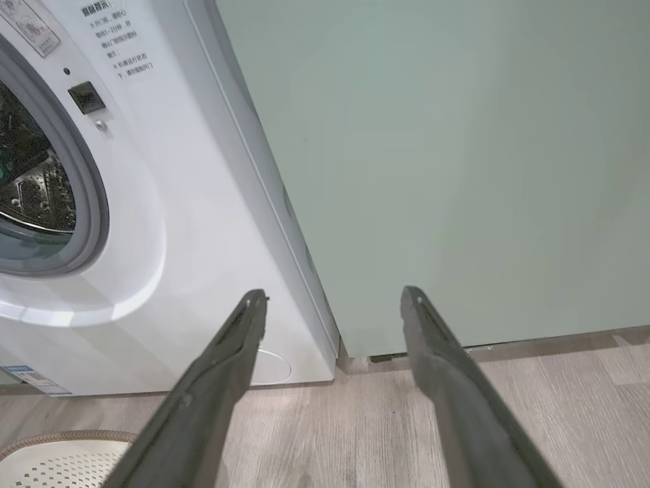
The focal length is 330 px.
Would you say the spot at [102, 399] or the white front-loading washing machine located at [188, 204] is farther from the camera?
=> the spot at [102, 399]
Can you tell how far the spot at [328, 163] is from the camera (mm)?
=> 284 mm
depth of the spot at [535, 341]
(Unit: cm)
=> 53 cm
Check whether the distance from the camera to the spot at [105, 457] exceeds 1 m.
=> no
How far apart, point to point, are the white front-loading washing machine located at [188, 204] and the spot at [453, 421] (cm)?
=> 30 cm
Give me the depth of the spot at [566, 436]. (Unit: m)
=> 0.42 m
